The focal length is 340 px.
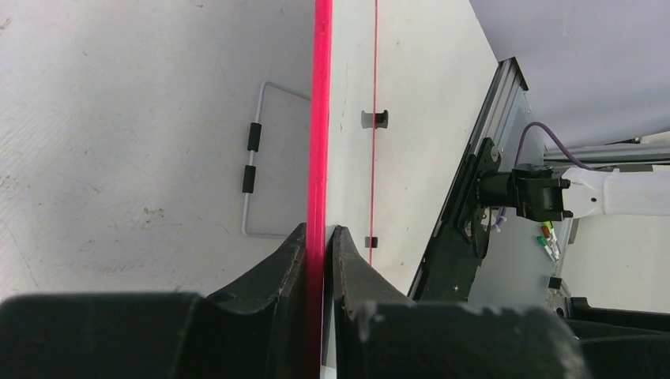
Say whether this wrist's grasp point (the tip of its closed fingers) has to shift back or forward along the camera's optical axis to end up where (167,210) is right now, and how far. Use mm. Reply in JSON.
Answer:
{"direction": "forward", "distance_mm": 134}

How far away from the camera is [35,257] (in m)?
0.23

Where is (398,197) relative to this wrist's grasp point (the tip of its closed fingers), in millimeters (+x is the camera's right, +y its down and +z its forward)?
(97, -12, 331)

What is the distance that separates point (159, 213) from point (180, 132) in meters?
0.07

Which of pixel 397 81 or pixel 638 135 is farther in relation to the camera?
pixel 638 135

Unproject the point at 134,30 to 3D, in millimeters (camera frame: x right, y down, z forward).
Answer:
(-155, -128, 264)

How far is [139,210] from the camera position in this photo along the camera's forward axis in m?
0.27

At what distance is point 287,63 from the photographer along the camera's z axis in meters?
0.36

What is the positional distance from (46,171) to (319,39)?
226mm

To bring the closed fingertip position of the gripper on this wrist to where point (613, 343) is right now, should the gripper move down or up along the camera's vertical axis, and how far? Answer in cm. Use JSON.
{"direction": "down", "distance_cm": 5.0}

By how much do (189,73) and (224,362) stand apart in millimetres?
299

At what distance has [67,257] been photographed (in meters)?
0.24

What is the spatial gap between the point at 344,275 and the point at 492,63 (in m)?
0.70

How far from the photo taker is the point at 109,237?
0.26m

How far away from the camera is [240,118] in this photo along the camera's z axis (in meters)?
0.32

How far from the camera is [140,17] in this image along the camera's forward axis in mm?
267

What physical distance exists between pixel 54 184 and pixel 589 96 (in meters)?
0.90

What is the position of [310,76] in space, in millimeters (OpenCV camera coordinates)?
(-24, -129, 377)

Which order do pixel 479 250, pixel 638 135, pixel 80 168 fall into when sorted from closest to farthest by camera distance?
pixel 80 168 < pixel 479 250 < pixel 638 135

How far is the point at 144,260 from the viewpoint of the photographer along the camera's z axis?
0.27m

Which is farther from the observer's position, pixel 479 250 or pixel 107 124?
pixel 479 250

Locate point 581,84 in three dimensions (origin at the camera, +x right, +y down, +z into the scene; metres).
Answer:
(0.511, -0.225, 0.693)

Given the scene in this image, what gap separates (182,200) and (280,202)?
9.8 cm

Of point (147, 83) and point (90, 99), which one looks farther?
point (147, 83)

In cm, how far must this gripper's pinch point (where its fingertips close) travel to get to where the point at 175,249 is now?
19.2

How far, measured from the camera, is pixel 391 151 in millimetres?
468

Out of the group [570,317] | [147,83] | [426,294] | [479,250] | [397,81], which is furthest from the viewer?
[479,250]
